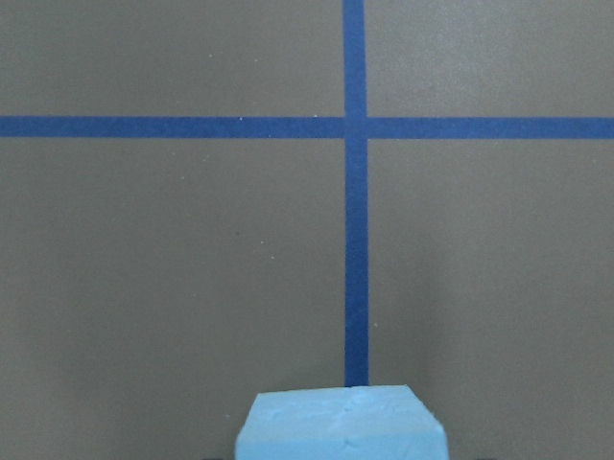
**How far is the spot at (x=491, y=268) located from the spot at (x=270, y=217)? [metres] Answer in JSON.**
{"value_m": 0.097}

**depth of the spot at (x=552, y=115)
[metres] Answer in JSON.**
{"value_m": 0.195}

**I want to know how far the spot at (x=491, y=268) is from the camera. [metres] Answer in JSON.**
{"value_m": 0.188}

